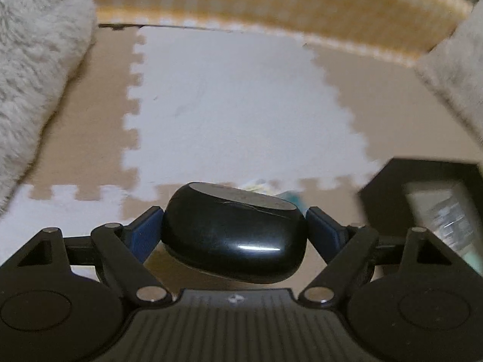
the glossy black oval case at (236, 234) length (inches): 2.7
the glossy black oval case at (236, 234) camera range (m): 0.120
